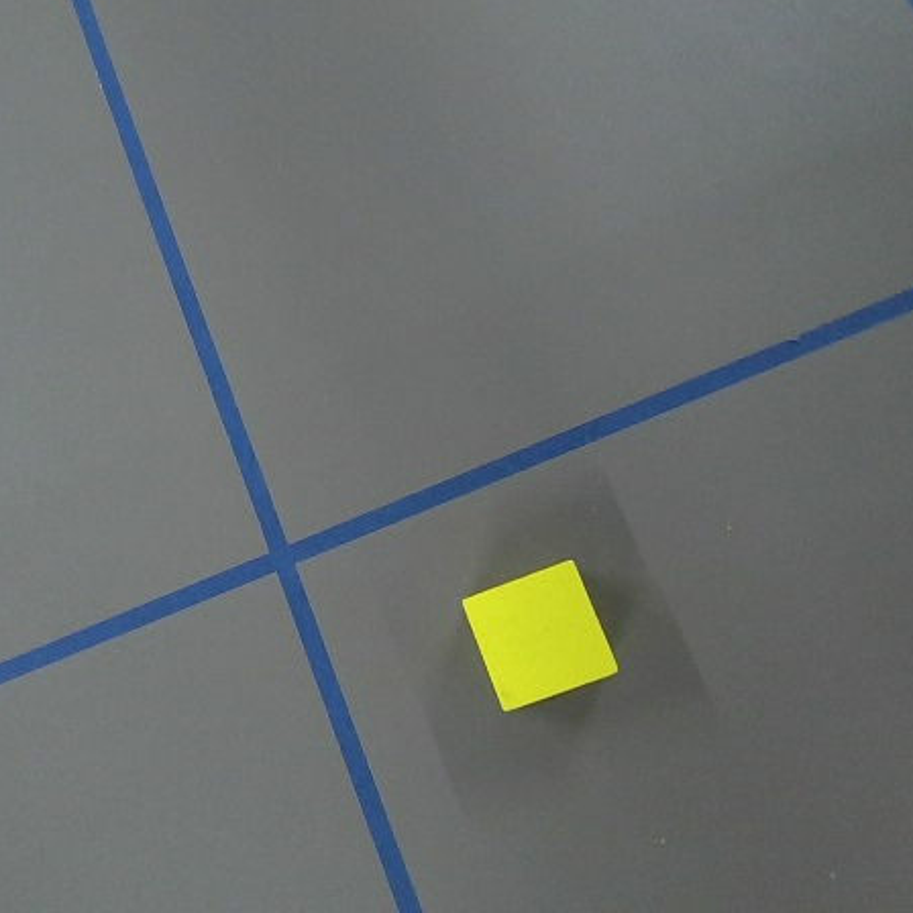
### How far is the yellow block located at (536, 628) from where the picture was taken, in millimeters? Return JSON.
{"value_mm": 396}

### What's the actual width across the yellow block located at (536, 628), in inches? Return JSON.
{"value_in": 2.0}

